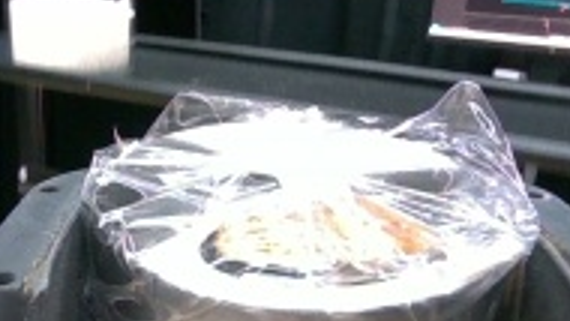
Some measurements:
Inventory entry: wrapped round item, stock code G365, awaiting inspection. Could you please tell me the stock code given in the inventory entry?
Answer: The stock code is G365.
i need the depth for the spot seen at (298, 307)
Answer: 68 millimeters
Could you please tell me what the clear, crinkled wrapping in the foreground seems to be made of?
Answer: Thin clear plastic
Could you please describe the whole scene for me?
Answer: A round, pale item covered in shiny clear wrapping fills the foreground, with orange and brown colours visible on it and dark grey parts at either side. Behind it is a dark background with a grey horizontal bar or ledge, a white object at the upper left, and part of a dark panel with a pale edge at the upper right.
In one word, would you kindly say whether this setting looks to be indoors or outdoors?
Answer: Indoors
